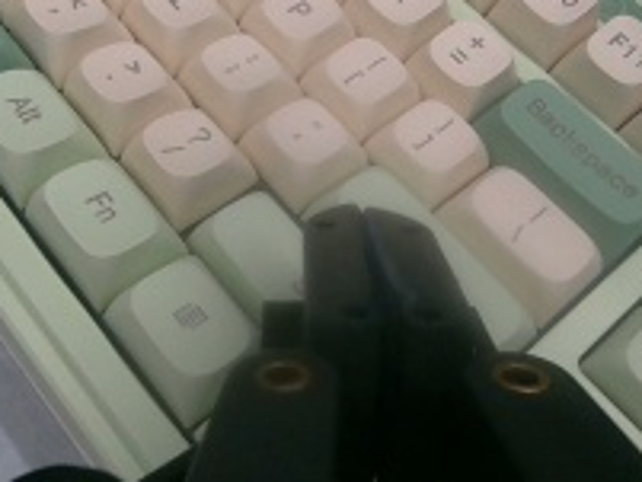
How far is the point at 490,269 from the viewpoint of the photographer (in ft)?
0.39

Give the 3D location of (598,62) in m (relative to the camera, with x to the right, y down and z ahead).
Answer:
(0.055, -0.035, 0.139)

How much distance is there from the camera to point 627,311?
0.403 ft

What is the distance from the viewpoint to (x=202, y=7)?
134 mm

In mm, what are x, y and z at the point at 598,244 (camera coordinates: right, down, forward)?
(49, 1, 125)

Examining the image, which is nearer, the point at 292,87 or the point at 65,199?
the point at 65,199

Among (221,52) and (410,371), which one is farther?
(221,52)

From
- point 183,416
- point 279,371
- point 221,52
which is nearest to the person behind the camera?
point 279,371

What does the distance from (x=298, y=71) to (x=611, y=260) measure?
2.66 inches

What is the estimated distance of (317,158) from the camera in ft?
0.40

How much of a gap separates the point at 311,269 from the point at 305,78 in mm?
59

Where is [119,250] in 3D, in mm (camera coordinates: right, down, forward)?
(-31, 1, 106)

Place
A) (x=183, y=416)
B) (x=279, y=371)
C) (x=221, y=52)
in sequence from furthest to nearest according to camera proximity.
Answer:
(x=221, y=52) > (x=183, y=416) > (x=279, y=371)

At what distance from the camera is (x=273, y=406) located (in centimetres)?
6.7

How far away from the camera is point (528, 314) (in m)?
0.11

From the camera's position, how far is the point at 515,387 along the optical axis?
0.07 metres

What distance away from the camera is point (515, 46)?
0.15 meters

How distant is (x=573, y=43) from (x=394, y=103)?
0.04 meters

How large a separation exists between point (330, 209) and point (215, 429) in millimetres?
59

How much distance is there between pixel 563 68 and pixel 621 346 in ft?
0.20

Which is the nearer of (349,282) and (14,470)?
(349,282)

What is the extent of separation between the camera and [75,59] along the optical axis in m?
0.12

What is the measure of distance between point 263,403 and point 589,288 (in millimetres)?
78
